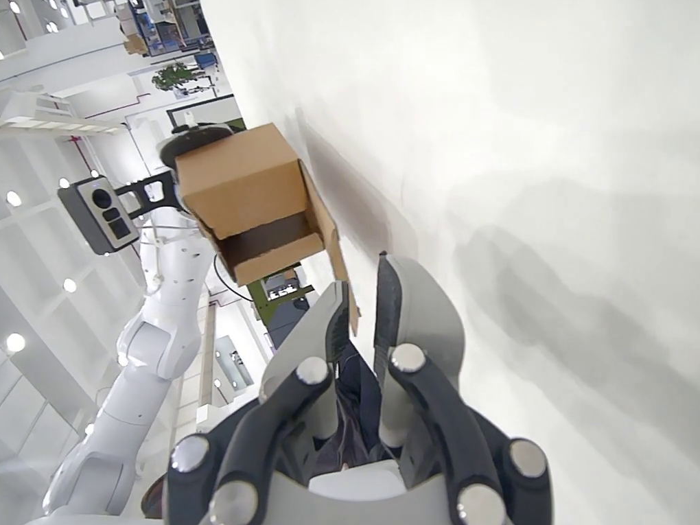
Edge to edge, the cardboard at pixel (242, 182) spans seventy-eight millimetres.
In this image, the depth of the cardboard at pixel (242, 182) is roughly two hundred fifteen millimetres.
